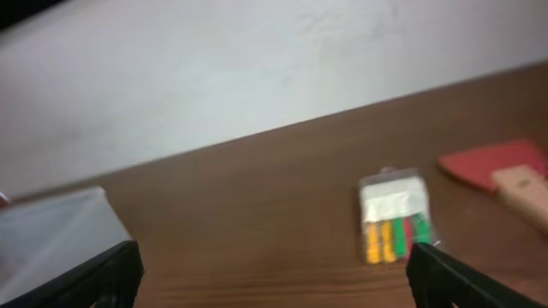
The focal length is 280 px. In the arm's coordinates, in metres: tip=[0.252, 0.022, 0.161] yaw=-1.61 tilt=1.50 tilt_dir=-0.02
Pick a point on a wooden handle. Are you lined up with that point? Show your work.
Wooden handle: at (523, 189)
Where the gripper would land if lowered vertically: below the picture
Offset right in the picture: about 0.215 m
Offset up in the picture: about 0.154 m
Picture right, in the arm's axes = (cos(yaw), sin(yaw)) = (cos(-1.61), sin(-1.61)) = (-0.039, -0.999)
Picture up, in the arm's axes = (-sin(yaw), cos(yaw)) = (0.999, -0.039)
Move = offset right * picture right + offset up * picture up = 0.215 * (-0.039, -0.999) + 0.154 * (0.999, -0.039) = (0.145, -0.221) m
Target = tip + move = (0.252, 0.022) + (0.145, -0.221) = (0.397, -0.199) m
Length of the move = sqrt(0.145^2 + (-0.221)^2) = 0.264 m
Lined up (within 0.02 m)? 0.264 >= 0.02, so no
